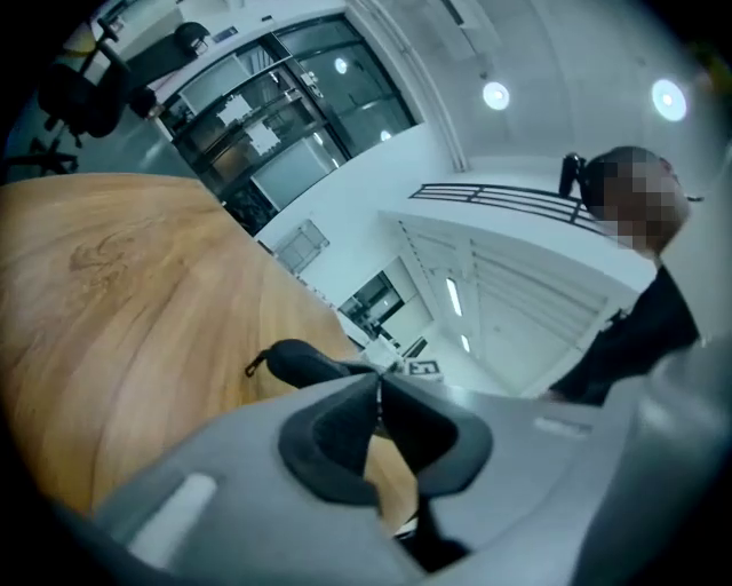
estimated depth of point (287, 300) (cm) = 56
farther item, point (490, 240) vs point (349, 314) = point (349, 314)
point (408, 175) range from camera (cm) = 301
